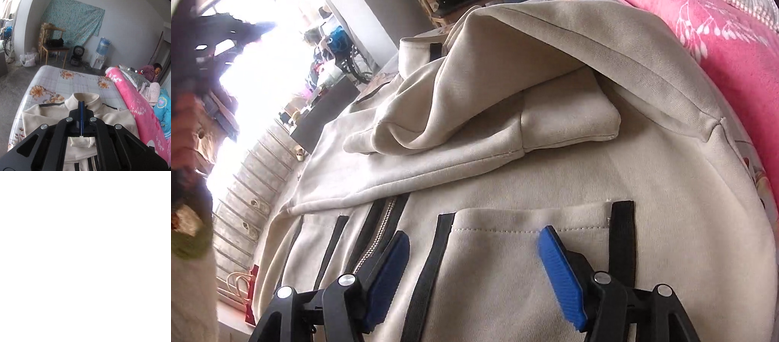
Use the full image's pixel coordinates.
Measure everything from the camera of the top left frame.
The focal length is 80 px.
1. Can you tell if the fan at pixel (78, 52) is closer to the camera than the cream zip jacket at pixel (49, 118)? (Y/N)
N
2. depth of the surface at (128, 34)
157.4 cm
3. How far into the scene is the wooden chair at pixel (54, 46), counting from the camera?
113.0 cm
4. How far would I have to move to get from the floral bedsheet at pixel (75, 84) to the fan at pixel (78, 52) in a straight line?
136.6 cm
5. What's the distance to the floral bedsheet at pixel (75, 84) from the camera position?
50.6 cm
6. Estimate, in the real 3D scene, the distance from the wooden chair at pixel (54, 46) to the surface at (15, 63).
88.3 cm
